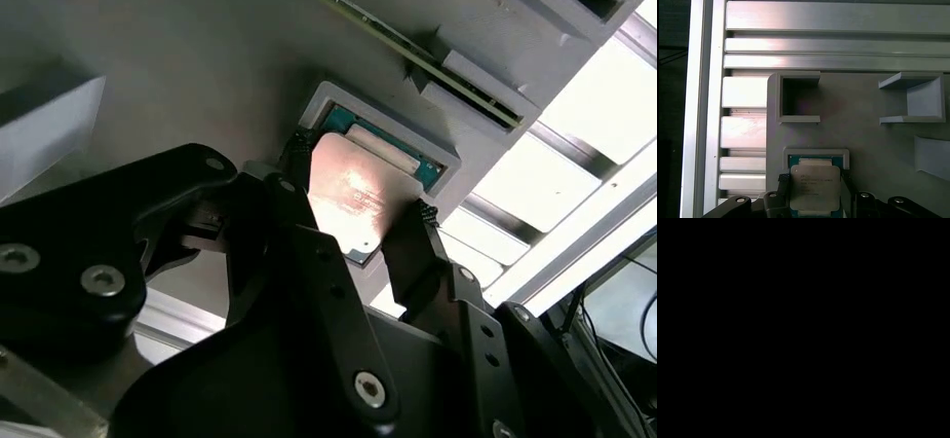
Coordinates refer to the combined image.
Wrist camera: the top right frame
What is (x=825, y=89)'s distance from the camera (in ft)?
0.569

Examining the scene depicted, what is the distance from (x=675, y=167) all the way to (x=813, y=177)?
1144mm

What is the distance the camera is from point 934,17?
185mm

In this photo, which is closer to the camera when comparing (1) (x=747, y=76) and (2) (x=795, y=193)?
(2) (x=795, y=193)

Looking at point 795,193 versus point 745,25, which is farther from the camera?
point 745,25

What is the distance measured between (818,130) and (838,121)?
21 millimetres

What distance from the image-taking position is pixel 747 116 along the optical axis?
0.593 ft

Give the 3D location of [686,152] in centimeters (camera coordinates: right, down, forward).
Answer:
(-11.4, 4.0, 17.5)

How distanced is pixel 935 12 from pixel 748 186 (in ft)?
0.850

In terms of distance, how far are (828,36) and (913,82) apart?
92mm

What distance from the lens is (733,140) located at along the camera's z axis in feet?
0.581

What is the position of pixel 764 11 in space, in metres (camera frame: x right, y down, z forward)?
(-0.041, -0.103, 0.185)

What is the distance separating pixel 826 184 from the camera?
151mm

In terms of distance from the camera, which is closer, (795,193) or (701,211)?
(795,193)

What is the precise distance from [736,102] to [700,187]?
9.0 cm

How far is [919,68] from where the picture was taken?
0.594 feet

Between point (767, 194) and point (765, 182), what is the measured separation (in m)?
0.069

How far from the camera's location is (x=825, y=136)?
17.0 cm

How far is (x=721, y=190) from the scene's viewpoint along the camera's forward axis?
17.6cm

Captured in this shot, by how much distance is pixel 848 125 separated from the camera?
0.171m

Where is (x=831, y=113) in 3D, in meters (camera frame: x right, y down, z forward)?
(0.027, 0.002, 0.172)
